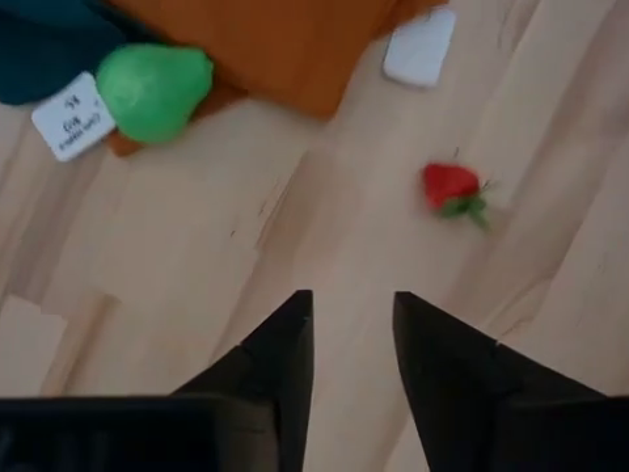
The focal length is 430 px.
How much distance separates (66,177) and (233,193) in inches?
4.16

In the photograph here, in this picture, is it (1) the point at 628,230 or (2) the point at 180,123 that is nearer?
(2) the point at 180,123

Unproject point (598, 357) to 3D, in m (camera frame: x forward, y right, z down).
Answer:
(0.296, 0.201, 0.086)

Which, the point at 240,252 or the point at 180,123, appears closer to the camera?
the point at 180,123

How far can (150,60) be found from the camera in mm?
220

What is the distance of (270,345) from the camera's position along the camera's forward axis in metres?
0.074

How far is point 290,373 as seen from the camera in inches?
2.63

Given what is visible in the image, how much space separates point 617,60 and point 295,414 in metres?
0.329

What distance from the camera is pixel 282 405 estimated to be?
62 millimetres

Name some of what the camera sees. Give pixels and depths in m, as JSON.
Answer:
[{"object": "red berry", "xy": [448, 186], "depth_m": 0.253}]

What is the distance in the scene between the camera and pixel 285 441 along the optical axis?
6.6 cm

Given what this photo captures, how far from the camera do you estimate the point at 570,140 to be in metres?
0.284

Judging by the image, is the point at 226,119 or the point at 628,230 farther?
the point at 628,230

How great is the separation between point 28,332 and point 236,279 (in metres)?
0.139

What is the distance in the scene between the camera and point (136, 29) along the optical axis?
0.790 feet

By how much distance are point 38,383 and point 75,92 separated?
18.9 centimetres

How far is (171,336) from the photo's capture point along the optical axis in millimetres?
279

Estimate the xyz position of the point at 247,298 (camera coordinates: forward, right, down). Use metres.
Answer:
(0.279, -0.044, 0.041)
